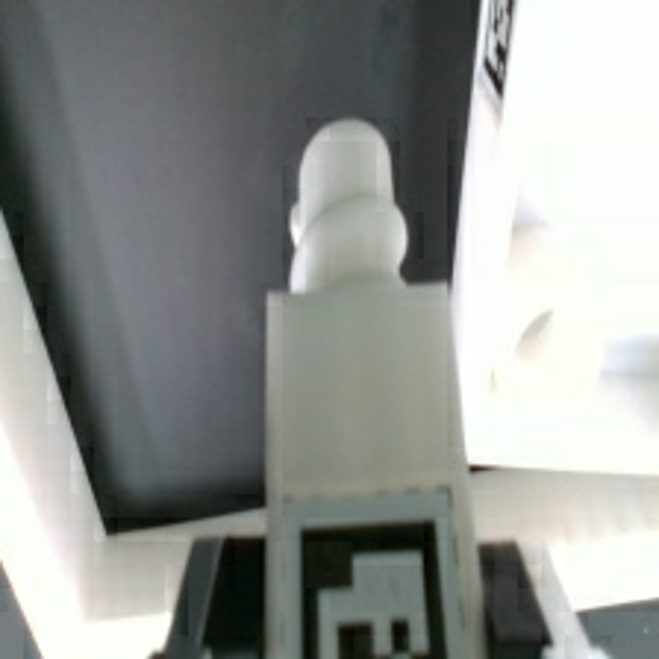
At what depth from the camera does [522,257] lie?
16.4 cm

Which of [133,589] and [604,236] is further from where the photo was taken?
[133,589]

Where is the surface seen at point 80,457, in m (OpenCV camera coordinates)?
(-0.114, 0.034, 0.210)

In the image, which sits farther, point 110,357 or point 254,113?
point 110,357

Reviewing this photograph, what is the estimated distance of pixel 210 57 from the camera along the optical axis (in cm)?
15.6

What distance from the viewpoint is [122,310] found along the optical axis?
18.7 cm

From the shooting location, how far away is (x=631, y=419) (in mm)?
175

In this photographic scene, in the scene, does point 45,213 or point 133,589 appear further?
point 133,589

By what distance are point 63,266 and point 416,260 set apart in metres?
0.137

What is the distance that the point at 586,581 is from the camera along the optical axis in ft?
0.613

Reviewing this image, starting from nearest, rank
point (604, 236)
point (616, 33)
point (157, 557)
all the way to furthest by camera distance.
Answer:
point (616, 33)
point (604, 236)
point (157, 557)

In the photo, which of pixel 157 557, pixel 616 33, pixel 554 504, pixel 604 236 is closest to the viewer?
pixel 616 33

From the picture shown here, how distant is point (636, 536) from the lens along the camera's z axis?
0.181 meters

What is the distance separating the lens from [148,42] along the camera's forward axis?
155 mm

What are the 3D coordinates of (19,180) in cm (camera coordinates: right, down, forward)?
(-11.5, -3.0, 17.0)

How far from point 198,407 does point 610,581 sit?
174 millimetres

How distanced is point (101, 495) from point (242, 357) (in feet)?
0.273

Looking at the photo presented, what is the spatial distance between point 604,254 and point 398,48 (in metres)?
0.089

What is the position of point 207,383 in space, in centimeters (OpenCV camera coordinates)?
(-5.4, 1.4, 19.7)

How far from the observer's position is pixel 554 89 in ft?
0.511

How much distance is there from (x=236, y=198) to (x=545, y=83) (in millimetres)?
109

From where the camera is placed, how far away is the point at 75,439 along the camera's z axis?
20.7cm
